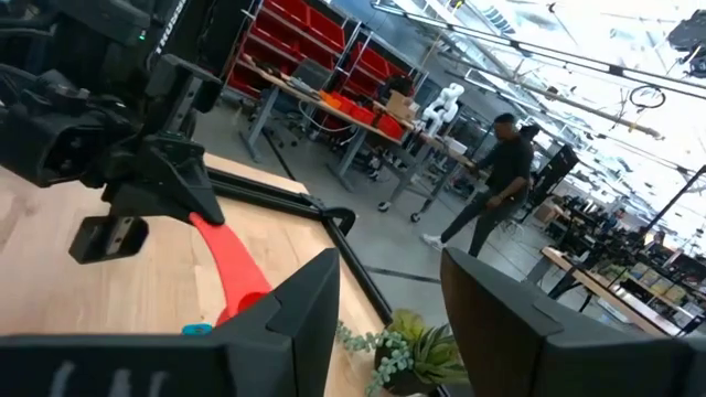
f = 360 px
Lining my fingers up with the plant seen at [423, 347] takes a sideways move of 0.072 meters right.
The forward distance from the fingertips along the gripper's axis to the plant seen at [423, 347] is 0.243 meters.
From the hand camera's perspective, the plant seen at [423, 347] is offset from the gripper centerline by 0.262 meters down.
